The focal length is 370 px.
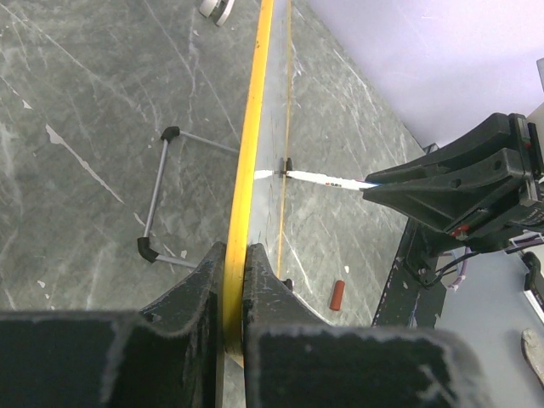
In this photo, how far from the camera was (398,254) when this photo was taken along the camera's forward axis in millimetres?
600

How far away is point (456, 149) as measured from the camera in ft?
1.020

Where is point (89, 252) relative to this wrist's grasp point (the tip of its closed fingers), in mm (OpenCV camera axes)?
(-144, 24, 159)

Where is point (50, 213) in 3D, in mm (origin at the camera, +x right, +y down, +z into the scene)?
(-187, 8, 298)

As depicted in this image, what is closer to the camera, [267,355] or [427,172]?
[267,355]

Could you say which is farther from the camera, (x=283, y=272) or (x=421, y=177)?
(x=283, y=272)

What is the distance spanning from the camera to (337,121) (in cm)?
63.5

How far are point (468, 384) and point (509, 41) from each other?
32.58 inches

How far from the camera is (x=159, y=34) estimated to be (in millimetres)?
450

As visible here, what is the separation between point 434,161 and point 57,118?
1.122ft

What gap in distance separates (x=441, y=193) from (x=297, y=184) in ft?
0.737

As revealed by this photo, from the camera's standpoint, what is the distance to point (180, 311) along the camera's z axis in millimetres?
77

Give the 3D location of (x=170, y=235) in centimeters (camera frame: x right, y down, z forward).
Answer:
(-10.1, 3.2, 35.9)

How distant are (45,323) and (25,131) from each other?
13.65 inches

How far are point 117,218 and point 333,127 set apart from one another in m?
0.401

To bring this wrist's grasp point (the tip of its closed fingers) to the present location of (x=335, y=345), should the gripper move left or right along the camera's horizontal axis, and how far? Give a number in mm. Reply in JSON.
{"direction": "right", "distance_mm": 19}

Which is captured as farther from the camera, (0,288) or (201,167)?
(201,167)

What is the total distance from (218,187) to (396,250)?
33.5 centimetres

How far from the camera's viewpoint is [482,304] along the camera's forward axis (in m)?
0.712

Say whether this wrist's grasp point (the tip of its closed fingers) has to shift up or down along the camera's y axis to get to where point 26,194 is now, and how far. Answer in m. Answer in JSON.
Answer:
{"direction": "up", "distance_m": 0.027}

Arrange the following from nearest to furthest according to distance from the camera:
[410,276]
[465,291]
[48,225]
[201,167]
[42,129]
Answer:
[48,225], [42,129], [201,167], [410,276], [465,291]

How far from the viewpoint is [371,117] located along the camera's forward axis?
716mm

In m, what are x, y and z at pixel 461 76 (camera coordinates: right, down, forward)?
(0.377, -0.254, 0.749)

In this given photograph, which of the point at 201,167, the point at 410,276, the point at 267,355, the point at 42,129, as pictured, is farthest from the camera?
the point at 410,276

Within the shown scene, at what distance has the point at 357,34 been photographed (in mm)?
790

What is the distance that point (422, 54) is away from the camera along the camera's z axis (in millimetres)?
757

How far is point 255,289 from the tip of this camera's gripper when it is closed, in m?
0.057
